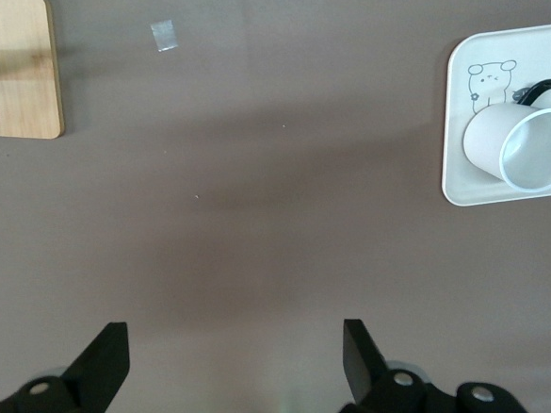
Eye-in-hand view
- How should I move — left/right, up/down — so the gripper aims at the small pale scrap seen at column 162, row 30, in centimetres? No need to be exact.
= 10 left; 22 up
- Along the line the hand is pointing, how far ahead of the fingertips does the small pale scrap seen at column 162, row 30 lie, in centimetres? No need to be exact. Just the number.
= 27
